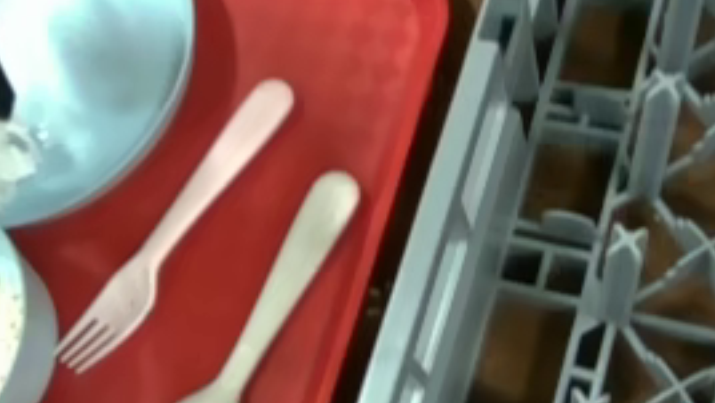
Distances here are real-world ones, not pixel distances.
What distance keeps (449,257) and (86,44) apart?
0.838 ft

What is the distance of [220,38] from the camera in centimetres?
43.0

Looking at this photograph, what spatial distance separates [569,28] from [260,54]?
0.145 m

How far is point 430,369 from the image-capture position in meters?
0.277

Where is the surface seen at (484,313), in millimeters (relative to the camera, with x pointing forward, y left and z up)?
(328, -48, -43)

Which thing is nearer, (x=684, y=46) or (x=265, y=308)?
(x=684, y=46)

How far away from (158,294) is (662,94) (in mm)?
226

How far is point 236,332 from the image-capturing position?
366 mm

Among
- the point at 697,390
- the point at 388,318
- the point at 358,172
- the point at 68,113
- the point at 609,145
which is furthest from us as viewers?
the point at 68,113

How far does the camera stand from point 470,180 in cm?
28.7

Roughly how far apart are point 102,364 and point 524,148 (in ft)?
0.665

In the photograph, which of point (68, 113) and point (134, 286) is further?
point (68, 113)

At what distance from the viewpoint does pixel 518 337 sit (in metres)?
0.336

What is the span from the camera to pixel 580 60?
1.220 ft

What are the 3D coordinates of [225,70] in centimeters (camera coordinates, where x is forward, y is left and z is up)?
(42.1, 6.4, 6.3)

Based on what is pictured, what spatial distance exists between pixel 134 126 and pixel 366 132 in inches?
4.54

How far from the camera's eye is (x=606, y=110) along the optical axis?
353mm

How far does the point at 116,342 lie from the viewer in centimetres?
37.1

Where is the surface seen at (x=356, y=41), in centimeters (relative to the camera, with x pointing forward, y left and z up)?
(41.1, 0.1, 7.5)

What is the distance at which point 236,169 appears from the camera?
1.275ft

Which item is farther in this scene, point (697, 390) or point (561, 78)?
point (561, 78)

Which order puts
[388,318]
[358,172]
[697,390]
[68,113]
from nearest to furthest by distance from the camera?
1. [388,318]
2. [697,390]
3. [358,172]
4. [68,113]

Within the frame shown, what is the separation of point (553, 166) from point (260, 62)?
151 mm
